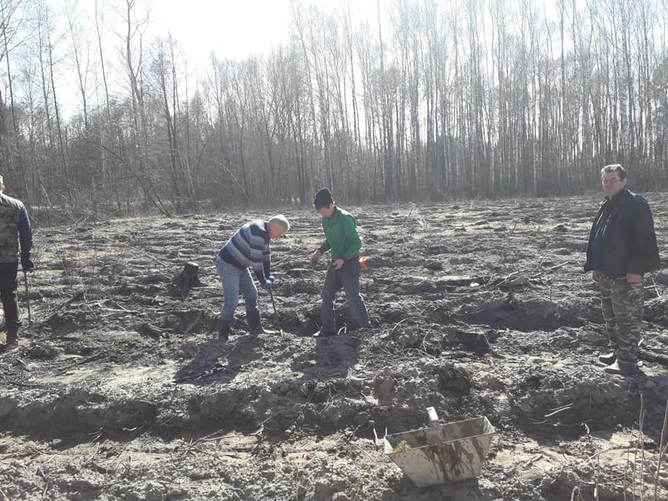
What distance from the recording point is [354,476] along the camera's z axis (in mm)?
3227

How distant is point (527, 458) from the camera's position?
340cm

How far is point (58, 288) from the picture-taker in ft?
26.5

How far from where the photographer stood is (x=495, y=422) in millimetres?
3861

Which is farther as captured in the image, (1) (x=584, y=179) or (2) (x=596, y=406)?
(1) (x=584, y=179)

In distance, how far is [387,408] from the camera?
397 cm

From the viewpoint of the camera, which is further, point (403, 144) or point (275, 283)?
point (403, 144)

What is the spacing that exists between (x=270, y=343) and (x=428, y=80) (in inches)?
1114

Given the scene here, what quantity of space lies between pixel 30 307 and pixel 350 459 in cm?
564

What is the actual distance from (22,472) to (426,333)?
12.3ft

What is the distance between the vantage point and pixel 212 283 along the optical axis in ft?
27.7

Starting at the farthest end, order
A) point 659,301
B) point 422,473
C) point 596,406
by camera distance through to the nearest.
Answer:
point 659,301 → point 596,406 → point 422,473

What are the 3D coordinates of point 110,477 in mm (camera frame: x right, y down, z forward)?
(-1499, 1528, 3340)

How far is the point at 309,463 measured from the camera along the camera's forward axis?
3.38 meters

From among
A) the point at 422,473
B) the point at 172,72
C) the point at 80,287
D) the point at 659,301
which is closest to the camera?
the point at 422,473

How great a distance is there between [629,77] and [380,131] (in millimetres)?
14563

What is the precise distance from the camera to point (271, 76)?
30.8 metres

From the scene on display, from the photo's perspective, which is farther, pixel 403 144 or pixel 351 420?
pixel 403 144

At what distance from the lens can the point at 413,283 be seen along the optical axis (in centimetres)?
777

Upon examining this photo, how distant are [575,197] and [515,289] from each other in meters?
19.0

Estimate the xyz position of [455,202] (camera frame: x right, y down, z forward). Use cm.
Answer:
(609, -239, 2492)

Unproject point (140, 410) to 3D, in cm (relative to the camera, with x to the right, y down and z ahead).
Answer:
(-161, 134, 414)

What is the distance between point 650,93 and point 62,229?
103 feet
